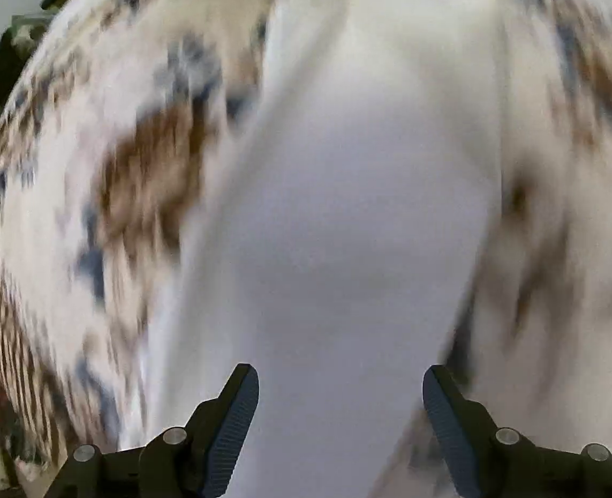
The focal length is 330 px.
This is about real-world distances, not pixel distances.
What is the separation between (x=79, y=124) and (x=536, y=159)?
440 millimetres

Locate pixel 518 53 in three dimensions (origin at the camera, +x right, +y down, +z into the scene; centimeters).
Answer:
(18.4, -18.4, 21.5)

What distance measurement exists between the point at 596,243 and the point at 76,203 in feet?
1.526

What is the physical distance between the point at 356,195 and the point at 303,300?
0.280ft

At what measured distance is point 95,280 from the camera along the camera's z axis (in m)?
0.263

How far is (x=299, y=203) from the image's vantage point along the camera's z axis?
24.4 cm

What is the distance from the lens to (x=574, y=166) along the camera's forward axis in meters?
0.195

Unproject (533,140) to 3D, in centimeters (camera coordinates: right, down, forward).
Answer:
(17.7, -9.2, 20.8)

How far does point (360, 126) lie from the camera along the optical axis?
245 millimetres

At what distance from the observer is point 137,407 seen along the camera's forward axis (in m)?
0.245

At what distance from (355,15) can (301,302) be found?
271 millimetres

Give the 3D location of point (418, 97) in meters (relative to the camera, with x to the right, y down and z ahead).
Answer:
(0.088, -0.125, 0.238)

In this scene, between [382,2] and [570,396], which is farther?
[382,2]

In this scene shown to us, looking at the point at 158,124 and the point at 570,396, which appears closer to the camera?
the point at 570,396

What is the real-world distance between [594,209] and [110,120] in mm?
456

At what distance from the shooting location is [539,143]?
0.206m

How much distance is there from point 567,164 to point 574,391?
0.601 ft

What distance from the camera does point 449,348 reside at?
21.4 cm

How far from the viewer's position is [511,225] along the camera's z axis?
0.691 ft

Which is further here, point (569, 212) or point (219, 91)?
point (219, 91)

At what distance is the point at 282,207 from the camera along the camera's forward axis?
9.65 inches
